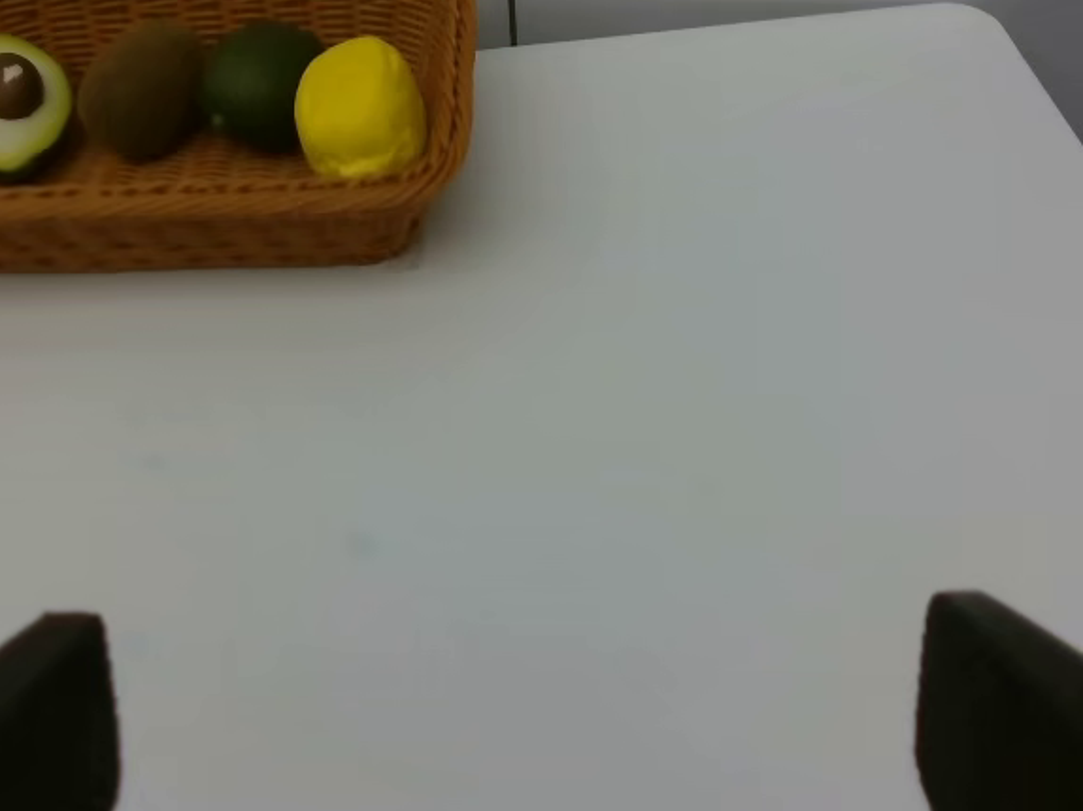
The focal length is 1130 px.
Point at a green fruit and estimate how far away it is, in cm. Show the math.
Pixel: (255, 70)
Edge pixels: (243, 143), (273, 24)
Apparent size = √((273 - 243)² + (143 - 24)²) = 123 px
Actual size ≈ 5.9 cm
Depth = focal length × actual size / apparent size = 1130 × 5.9 / 123 = 54.2 cm
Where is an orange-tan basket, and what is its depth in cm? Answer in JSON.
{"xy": [217, 204], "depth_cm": 47.3}
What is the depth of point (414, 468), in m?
0.457
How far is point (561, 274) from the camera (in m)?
0.527
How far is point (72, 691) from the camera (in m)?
0.109
